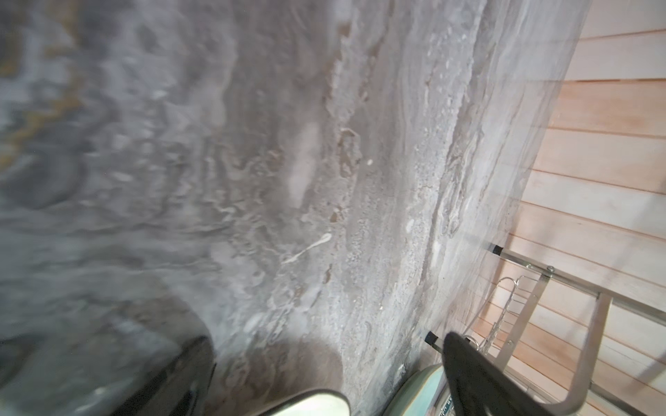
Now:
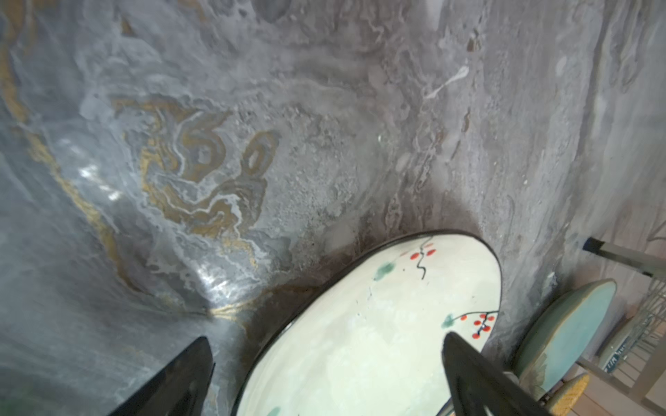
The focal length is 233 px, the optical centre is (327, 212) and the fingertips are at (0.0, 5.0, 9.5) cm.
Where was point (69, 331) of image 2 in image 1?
out of view
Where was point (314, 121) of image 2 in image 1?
[115, 308]
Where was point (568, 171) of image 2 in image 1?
[414, 293]
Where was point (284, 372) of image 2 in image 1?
out of view
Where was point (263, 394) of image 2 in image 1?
out of view
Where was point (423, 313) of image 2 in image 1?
out of view
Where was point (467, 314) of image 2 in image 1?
out of view
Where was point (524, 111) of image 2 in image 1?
[381, 258]
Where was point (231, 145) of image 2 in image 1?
out of view
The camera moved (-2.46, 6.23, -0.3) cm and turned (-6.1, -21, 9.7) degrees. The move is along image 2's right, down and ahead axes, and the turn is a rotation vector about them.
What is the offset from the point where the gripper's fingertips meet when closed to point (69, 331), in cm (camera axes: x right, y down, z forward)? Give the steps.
In image 1: out of view, so can't triangulate
Estimated depth ≈ 8.4 cm
Right of the camera ≈ -9.3 cm
Down from the camera ≈ 4.0 cm
From the fingertips = (right, down, depth) − fingertips = (-9.3, 4.0, 8.4) − (0.0, 5.0, 9.5) = (-9.3, -1.0, -1.1) cm
Between the fingers? no
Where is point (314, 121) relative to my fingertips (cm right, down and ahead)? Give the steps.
In image 1: (115, 308)
Lens distortion: small
Without the rotation = (115, 308) rotated by (6.1, 21, -9.7) degrees = (252, 285)
Parallax in y = 285 − 121 = 164 px
Pixels from centre = 285 − 212 = 73 px
Depth = (focal length × move down − pixels from centre × move ahead) / parallax = (233 × 6.23 − 73 × (-0.3)) / 164 = (1451.59 − (-21.9)) / 164 = 1473.49 / 164 = 9.0 cm
Right of the camera ≈ -0.5 cm
Down from the camera ≈ -3.3 cm
From the fingertips = (right, down, depth) − fingertips = (-0.5, -3.3, 9.0) − (0.0, 5.0, 9.5) = (-0.5, -8.3, -0.5) cm
Between the fingers? no
